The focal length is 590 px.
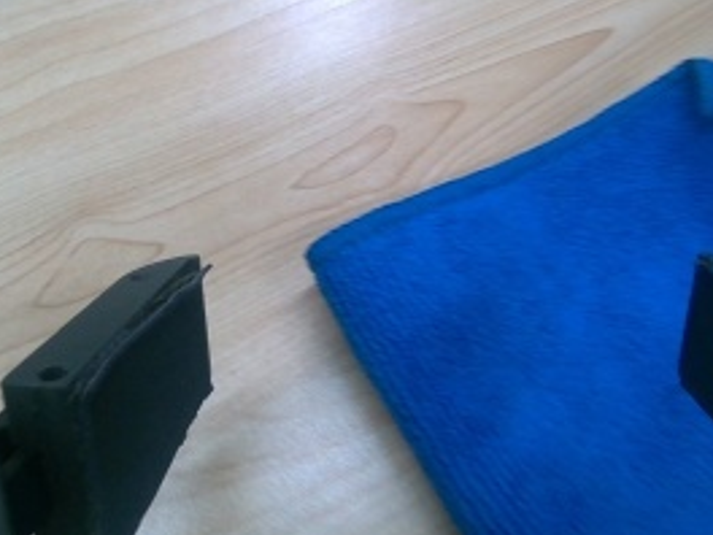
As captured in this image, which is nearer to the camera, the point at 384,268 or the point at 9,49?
the point at 384,268

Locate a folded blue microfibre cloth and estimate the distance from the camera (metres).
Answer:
(644, 333), 0.137 metres

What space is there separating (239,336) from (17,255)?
5.8cm

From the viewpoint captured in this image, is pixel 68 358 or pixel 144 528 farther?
pixel 144 528

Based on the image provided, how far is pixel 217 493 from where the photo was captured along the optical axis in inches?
4.81

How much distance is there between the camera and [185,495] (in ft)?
0.399

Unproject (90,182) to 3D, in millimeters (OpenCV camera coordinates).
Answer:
(-70, -23, 156)

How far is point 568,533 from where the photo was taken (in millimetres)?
117

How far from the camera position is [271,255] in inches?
5.91

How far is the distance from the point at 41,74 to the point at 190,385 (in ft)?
0.426

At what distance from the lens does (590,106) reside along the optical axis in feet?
0.608

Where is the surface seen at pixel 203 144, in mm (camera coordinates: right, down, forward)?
(-43, -35, 165)

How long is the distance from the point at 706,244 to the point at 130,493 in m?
0.145

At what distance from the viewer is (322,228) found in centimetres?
15.5

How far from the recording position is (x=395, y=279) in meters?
0.133

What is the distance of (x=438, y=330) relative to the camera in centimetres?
13.1

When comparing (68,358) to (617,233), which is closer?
(68,358)

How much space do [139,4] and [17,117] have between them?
0.057 meters

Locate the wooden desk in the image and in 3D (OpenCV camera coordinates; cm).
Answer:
(144,90), at (-6.2, -5.2, 17.3)
